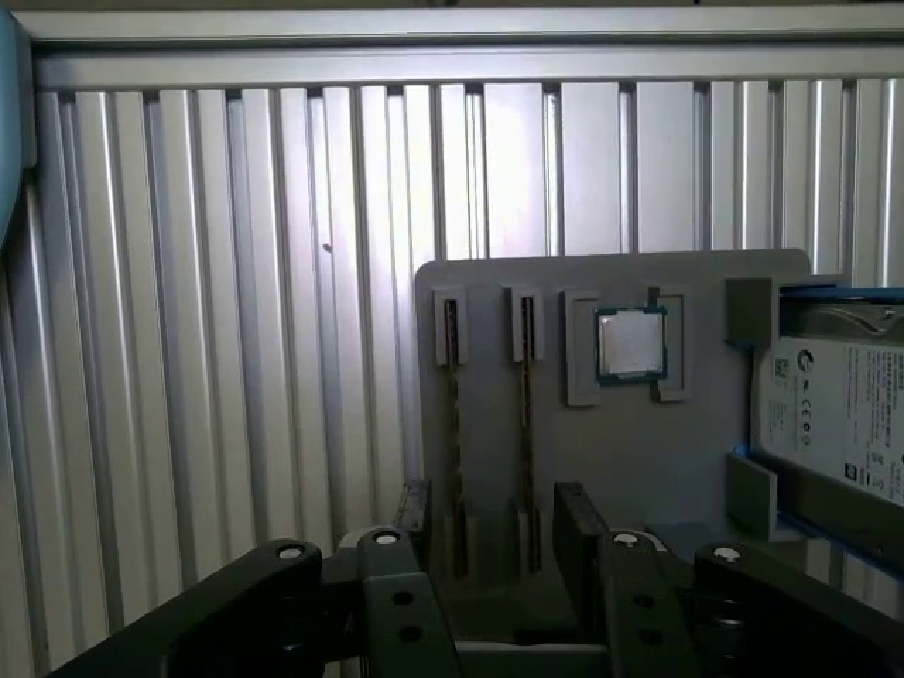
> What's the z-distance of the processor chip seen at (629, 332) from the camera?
27.5 centimetres
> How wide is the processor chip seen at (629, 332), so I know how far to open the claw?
3.4 centimetres
